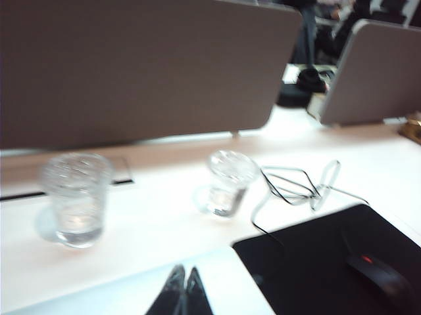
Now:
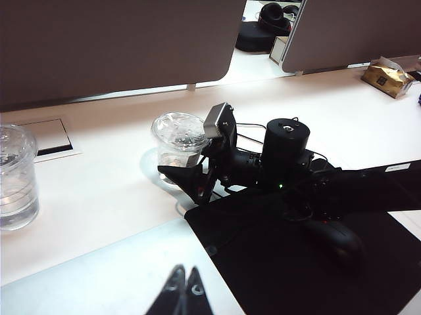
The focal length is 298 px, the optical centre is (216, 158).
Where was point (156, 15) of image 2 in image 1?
[211, 73]
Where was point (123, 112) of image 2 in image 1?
[176, 154]
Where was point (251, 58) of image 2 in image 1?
[289, 112]
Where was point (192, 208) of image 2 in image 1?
[241, 239]
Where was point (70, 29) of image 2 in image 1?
[141, 83]
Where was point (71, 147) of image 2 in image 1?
[132, 181]
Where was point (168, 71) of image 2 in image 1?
[217, 120]
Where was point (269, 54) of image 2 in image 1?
[306, 110]
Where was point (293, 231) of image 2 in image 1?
[341, 270]
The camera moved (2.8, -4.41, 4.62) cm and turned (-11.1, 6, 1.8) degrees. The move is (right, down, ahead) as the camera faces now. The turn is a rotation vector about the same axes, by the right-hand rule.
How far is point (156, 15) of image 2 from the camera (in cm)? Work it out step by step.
Same point in image 1: (211, 73)
Lens distortion: small
With the camera's turn undone = (211, 73) rotated by (11.1, -6, -1.8) degrees = (174, 6)
Parallax in x = 174 − 156 = 18 px
Pixels from centre = 174 − 216 = -42 px
Depth = (focal length × move right − pixels from centre × move ahead) / parallax = (298 × 2.8 − (-42) × 4.62) / 18 = (834.4 − (-194.04)) / 18 = 1028.44 / 18 = 57.1 cm
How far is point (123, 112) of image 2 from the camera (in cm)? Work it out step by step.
Same point in image 1: (176, 154)
Lens distortion: small
With the camera's turn undone = (176, 154) rotated by (11.1, -6, -1.8) degrees = (141, 96)
Parallax in x = 141 − 123 = 18 px
Pixels from centre = 141 − 216 = -75 px
Depth = (focal length × move right − pixels from centre × move ahead) / parallax = (298 × 2.8 − (-75) × 4.62) / 18 = (834.4 − (-346.5)) / 18 = 1180.9 / 18 = 65.6 cm
